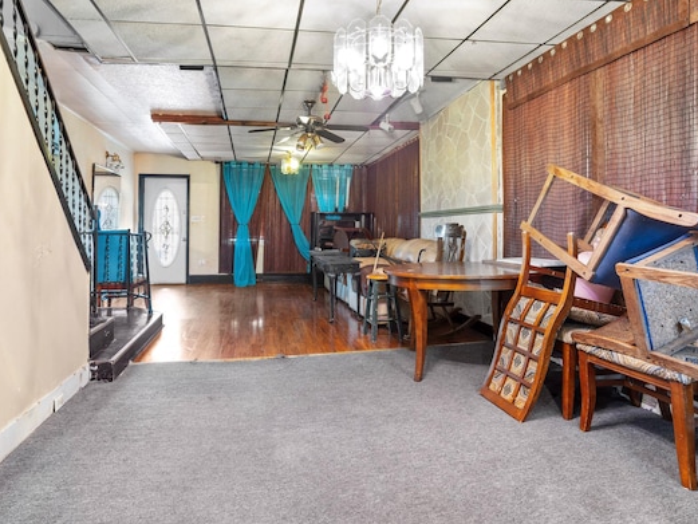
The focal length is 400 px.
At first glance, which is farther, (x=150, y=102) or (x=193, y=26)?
(x=150, y=102)

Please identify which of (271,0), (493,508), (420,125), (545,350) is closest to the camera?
(493,508)

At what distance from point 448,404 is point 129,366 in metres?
2.36

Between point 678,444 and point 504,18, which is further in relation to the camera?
point 504,18

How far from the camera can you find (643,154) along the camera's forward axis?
8.61 ft

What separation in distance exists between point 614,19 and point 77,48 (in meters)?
4.17

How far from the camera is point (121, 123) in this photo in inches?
232

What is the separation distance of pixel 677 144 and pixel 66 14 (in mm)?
4017

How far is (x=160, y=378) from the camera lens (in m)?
2.72

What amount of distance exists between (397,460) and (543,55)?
11.4ft

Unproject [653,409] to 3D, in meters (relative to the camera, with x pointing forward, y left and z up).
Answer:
(2.40, -1.73, -0.84)

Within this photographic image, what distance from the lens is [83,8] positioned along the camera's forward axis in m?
2.63

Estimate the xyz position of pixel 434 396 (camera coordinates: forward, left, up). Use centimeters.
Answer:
(253, -53, -84)

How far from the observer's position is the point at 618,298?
253 centimetres

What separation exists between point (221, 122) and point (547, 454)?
5224mm

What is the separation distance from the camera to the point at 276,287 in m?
8.09

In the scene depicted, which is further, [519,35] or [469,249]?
[469,249]

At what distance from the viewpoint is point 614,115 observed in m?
2.84

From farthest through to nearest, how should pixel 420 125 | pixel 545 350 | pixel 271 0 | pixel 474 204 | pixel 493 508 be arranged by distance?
pixel 420 125, pixel 474 204, pixel 271 0, pixel 545 350, pixel 493 508

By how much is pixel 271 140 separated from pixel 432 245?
11.0 feet

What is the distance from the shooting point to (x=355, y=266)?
4556mm

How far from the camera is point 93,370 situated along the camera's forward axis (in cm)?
260

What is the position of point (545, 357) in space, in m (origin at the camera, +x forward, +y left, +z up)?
(2.22, -1.05, -0.51)
